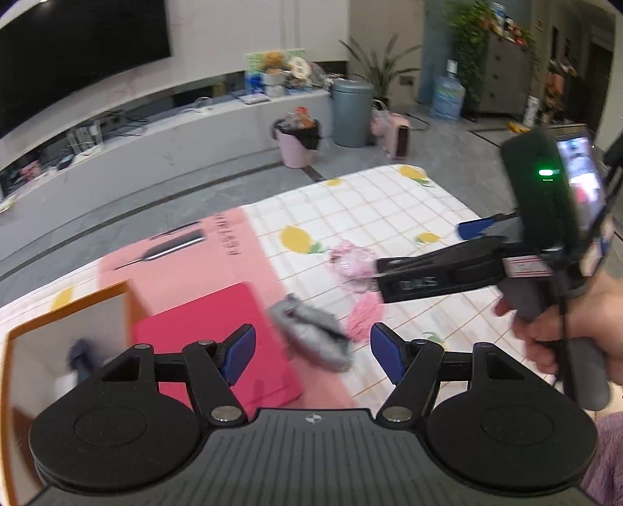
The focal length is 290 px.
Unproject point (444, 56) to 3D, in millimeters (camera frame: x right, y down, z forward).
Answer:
(1159, -1791, 1904)

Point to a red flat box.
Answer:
[217,339]

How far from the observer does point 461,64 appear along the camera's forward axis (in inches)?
74.29

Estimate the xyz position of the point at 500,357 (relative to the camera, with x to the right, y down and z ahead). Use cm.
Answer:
(5.9, 3.0, 7.4)

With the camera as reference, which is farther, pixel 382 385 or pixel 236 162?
pixel 236 162

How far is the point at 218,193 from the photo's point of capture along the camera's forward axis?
1.298 metres

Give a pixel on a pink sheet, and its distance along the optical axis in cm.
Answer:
(187, 256), 42.3 cm

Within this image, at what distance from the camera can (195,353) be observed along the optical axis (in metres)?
0.086

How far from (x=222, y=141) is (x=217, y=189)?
0.334 m

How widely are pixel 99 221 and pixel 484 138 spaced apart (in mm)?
2695

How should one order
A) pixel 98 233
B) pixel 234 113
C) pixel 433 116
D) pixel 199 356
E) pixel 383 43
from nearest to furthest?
pixel 199 356, pixel 98 233, pixel 234 113, pixel 383 43, pixel 433 116

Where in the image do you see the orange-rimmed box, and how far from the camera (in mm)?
(70, 307), 229 mm

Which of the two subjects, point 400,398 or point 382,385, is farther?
point 382,385

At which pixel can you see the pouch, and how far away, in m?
(351, 263), 0.375 m

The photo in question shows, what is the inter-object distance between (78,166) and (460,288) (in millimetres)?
1688

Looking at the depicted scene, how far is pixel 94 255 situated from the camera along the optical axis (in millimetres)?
1037

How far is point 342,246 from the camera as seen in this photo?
39.8cm

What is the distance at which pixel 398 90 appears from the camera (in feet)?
6.616

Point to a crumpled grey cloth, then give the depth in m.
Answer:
(312, 334), 0.307 m

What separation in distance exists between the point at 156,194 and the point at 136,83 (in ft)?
2.244

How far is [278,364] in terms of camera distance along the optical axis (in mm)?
192

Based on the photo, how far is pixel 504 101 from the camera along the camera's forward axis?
2.165 m
